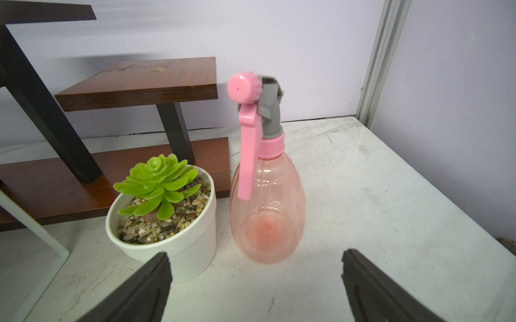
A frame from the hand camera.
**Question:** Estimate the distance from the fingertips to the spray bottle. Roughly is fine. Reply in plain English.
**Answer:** Right now, the spray bottle is 65 mm from the gripper tips.

